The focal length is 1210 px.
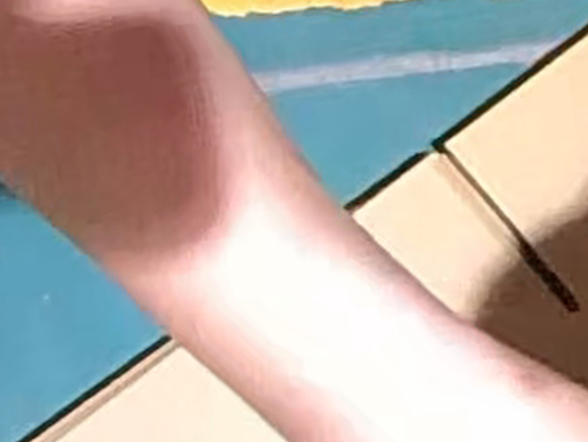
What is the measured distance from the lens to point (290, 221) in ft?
0.76

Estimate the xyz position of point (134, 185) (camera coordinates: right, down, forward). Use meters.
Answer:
(-0.031, -0.007, 0.238)

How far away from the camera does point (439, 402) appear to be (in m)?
0.22

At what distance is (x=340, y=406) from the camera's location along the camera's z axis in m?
0.22

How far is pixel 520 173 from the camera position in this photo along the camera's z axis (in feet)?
1.64

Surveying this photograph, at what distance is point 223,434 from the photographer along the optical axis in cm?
46.4

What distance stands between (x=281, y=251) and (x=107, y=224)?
0.121 feet

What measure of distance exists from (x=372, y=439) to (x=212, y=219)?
0.163 feet

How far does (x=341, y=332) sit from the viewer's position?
0.741 feet

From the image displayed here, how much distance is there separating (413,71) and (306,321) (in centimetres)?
33.2

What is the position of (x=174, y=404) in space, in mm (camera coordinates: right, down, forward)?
(-45, 69, 465)

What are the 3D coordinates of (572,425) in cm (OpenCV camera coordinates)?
(4.9, 3.6, 21.9)

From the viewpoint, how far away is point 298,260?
229mm

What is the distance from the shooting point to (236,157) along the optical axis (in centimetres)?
23.7

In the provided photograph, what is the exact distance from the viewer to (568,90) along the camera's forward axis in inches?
20.08
